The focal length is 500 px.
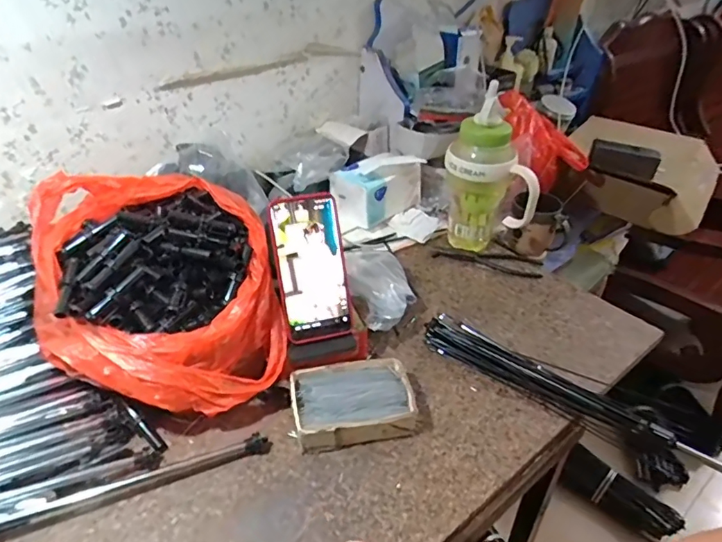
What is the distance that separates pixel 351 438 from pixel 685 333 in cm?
128.5

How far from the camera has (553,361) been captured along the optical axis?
637 mm

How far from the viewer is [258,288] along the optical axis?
552 mm

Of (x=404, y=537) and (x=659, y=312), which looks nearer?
(x=404, y=537)

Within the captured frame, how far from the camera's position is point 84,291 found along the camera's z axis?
0.519 metres

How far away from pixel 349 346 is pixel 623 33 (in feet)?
4.591

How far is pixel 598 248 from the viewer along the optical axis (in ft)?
4.176

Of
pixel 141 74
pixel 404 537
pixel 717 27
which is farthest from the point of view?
pixel 717 27

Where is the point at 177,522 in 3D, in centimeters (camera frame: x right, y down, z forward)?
(-17.2, 23.6, 46.9)

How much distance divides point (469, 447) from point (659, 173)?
0.748 m

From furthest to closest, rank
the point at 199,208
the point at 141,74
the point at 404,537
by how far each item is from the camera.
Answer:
the point at 141,74 > the point at 199,208 > the point at 404,537

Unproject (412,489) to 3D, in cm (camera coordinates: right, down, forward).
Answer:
(5.1, 21.7, 49.5)

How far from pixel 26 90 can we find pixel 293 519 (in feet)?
2.050

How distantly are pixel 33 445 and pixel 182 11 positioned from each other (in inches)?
23.89

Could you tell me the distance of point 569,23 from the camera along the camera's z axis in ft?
4.263

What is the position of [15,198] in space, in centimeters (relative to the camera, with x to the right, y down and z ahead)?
(-48.2, -10.1, 69.7)

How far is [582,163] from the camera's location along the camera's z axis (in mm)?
967

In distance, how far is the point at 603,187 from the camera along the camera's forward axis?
3.305 ft

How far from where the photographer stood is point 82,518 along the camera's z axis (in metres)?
0.468

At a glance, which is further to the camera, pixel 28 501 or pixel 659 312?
pixel 659 312

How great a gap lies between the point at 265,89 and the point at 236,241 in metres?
0.419

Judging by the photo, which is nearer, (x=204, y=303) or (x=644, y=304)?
(x=204, y=303)

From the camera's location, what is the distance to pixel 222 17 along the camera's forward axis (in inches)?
30.47
